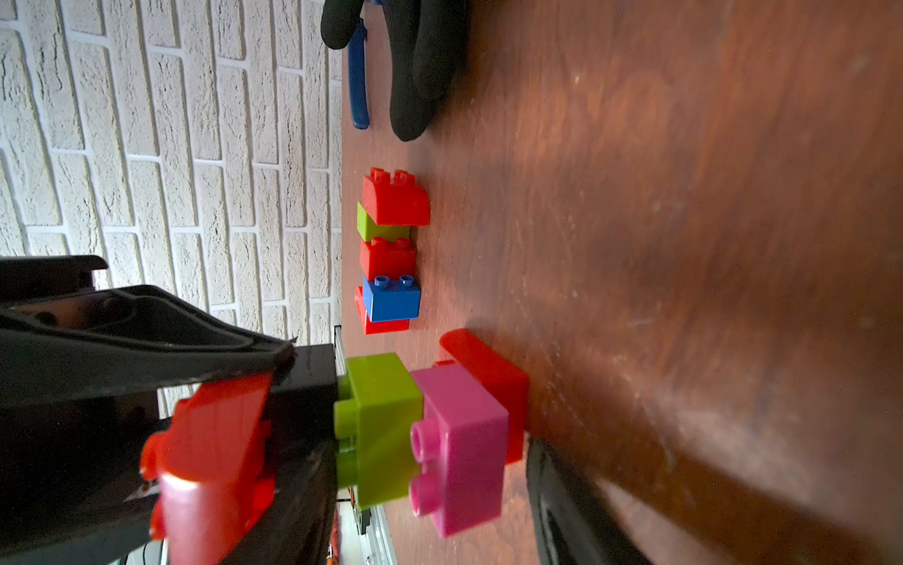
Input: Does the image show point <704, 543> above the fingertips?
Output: no
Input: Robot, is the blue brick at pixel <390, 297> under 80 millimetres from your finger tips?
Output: no
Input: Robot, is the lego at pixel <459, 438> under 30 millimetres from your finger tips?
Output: yes
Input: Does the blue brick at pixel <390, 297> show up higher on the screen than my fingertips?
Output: yes
